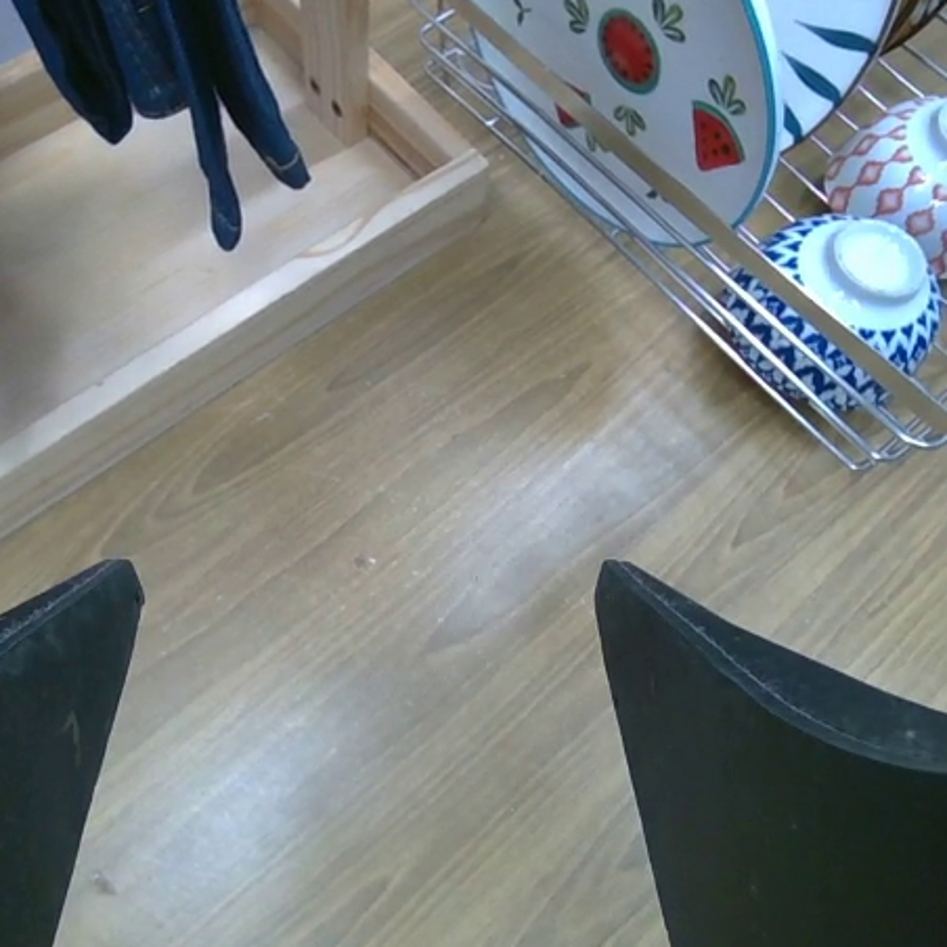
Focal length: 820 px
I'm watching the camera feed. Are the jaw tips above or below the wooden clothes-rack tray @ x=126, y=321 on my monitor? Below.
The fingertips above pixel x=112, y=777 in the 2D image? Yes.
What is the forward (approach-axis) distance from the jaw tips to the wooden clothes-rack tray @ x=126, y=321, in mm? 294 millimeters.
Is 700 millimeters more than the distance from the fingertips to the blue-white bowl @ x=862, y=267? Yes.
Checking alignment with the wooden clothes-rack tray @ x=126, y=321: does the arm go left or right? Left.
